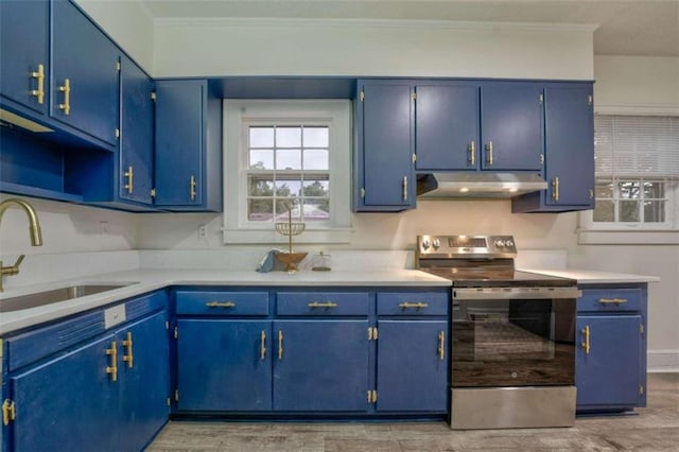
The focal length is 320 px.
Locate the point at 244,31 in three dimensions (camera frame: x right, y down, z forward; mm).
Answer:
(-745, -1528, 2482)

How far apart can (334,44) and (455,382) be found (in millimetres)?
2589

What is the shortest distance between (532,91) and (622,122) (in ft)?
3.94

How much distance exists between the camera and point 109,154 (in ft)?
6.10

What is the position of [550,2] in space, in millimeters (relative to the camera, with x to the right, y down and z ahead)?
(1520, -1612, 2283)

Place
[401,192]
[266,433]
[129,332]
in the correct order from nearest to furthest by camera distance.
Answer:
[129,332]
[266,433]
[401,192]

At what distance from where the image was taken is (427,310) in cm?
198

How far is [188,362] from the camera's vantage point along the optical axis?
1.97 meters

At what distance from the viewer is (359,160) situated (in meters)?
2.34

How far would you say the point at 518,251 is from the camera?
2.68 meters

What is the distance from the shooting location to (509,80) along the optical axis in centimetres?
236

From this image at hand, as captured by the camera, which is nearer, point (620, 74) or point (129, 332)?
point (129, 332)

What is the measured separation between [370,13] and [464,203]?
5.49ft

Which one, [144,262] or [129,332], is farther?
[144,262]

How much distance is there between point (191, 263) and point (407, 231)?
1.81 meters

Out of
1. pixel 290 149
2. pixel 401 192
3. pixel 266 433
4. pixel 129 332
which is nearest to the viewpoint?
pixel 129 332

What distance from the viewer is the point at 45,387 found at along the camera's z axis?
1122 millimetres

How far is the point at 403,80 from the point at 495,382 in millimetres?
2139

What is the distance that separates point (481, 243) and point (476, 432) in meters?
1.32

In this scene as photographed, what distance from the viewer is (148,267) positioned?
8.46 feet

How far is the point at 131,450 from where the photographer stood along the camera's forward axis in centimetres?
159

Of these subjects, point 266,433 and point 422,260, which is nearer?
point 266,433

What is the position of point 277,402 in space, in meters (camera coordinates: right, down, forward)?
(-0.39, 1.11, 1.98)
